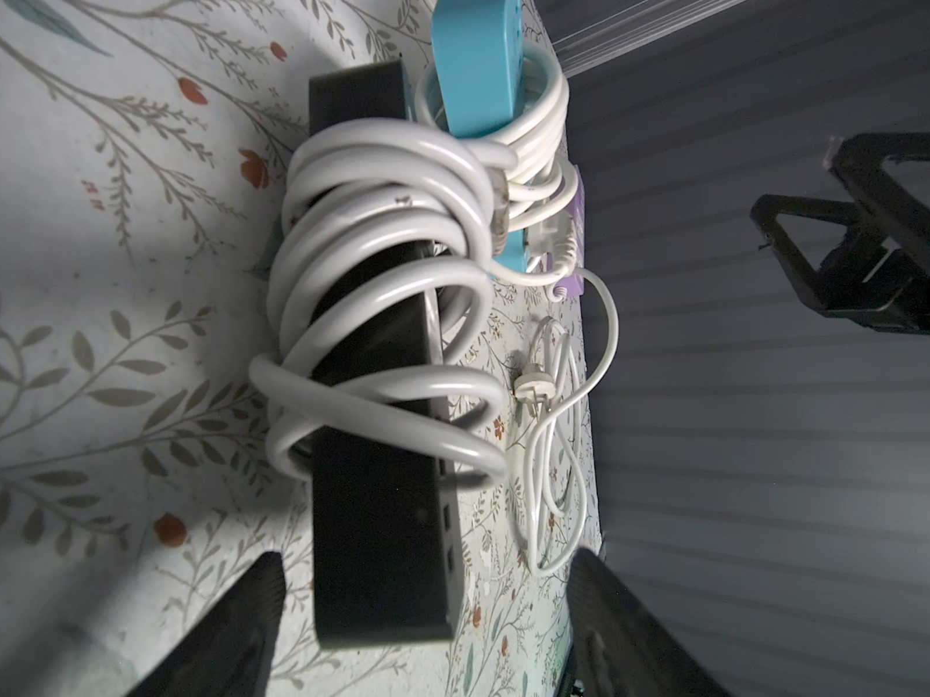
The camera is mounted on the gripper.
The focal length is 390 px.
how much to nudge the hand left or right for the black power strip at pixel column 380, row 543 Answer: left by 0.010 m
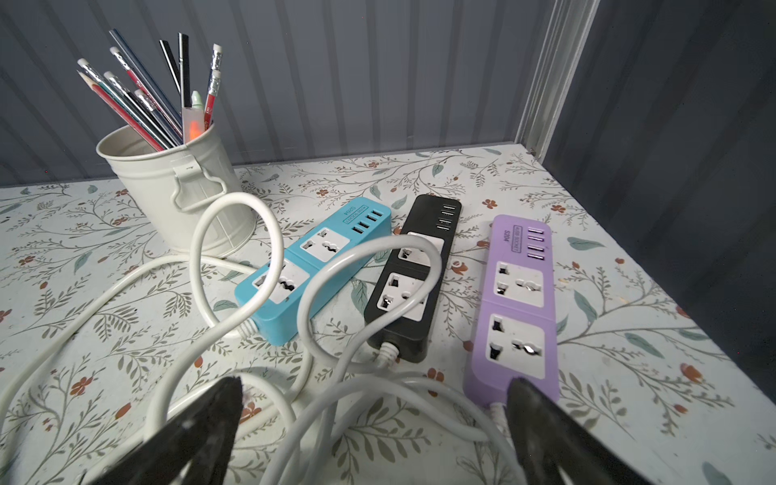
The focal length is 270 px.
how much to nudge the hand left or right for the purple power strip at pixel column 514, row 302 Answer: right by 0.098 m
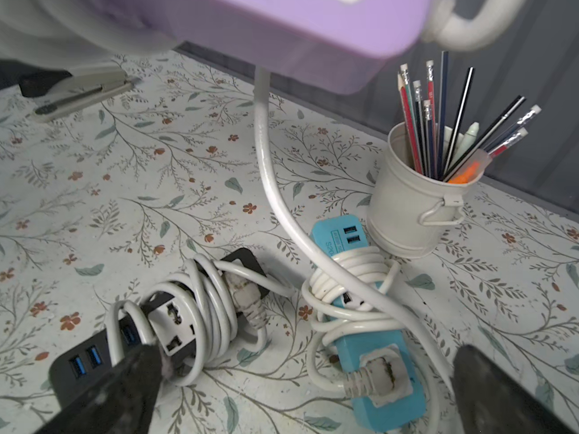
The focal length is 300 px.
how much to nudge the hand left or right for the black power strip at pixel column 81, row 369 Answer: left by 0.153 m
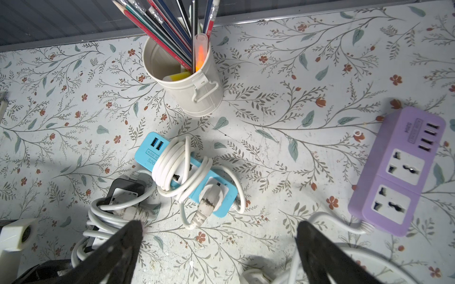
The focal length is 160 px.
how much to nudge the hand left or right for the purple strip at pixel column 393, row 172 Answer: right by 0.225 m
